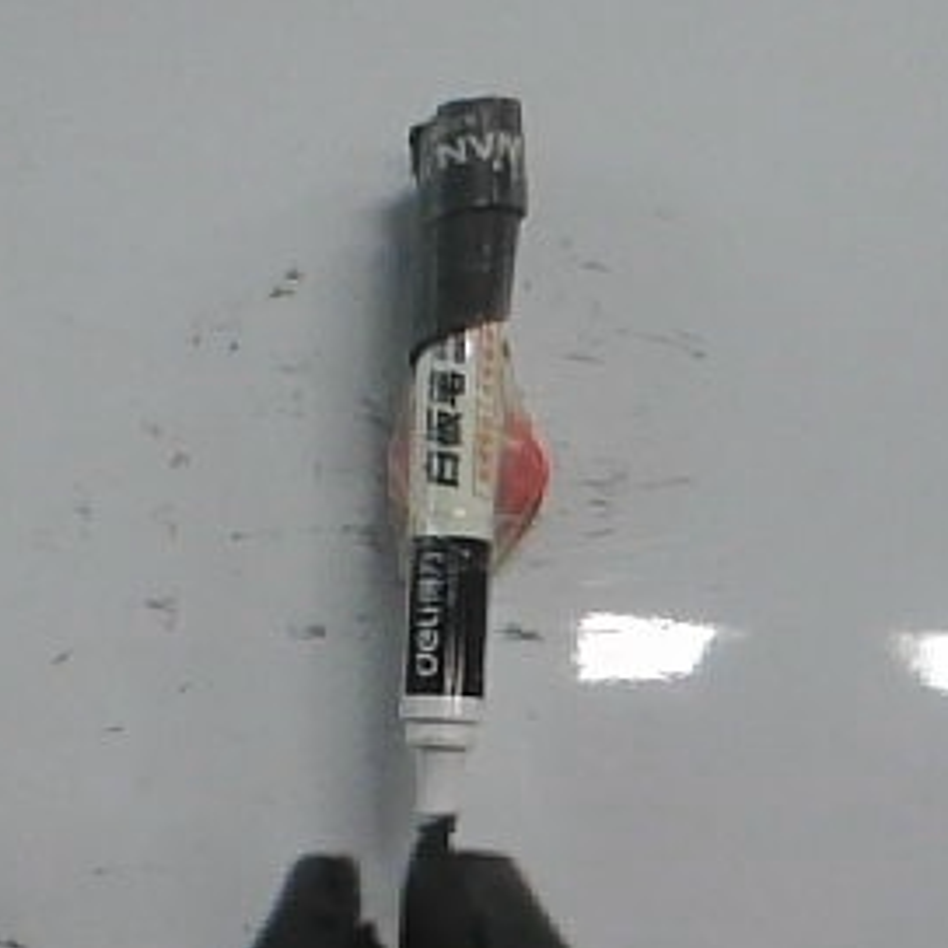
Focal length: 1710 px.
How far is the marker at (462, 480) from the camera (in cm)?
30.7
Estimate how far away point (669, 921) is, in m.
0.318
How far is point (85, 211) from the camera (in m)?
0.330
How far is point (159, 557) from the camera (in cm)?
32.4
